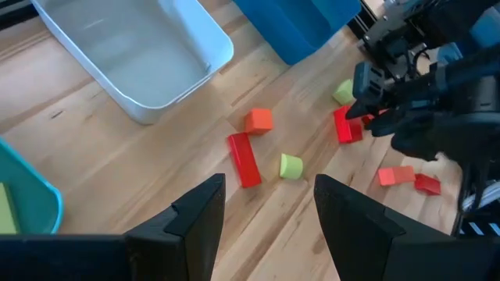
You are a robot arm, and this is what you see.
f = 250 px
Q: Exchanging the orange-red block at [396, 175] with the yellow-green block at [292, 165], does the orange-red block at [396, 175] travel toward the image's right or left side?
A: left
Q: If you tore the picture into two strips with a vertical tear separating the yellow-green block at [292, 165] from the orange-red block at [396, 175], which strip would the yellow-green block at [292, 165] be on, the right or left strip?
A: left
